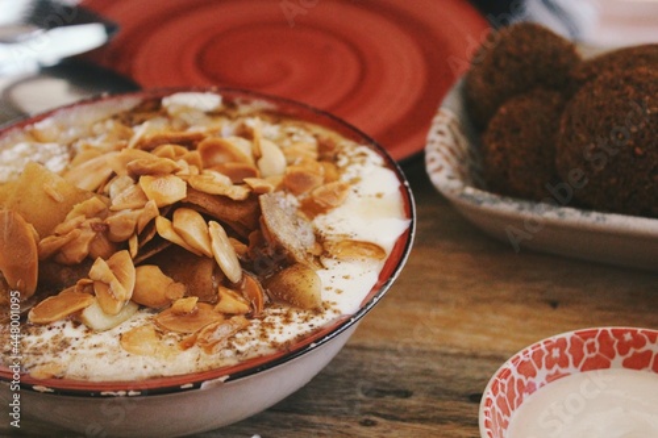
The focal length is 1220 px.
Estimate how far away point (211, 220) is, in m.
0.402
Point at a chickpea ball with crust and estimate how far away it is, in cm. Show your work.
Location: (516, 67)
Edge pixels: (466, 95), (569, 41)
Apparent span = sqrt((569 - 466)^2 + (95 - 41)^2) = 116 px
Actual span: about 4.8 cm
Depth = focal length * actual span / apparent span = 1220 * 4.8 / 116 = 50.5 cm
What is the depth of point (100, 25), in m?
0.571
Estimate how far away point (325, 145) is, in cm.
45.8
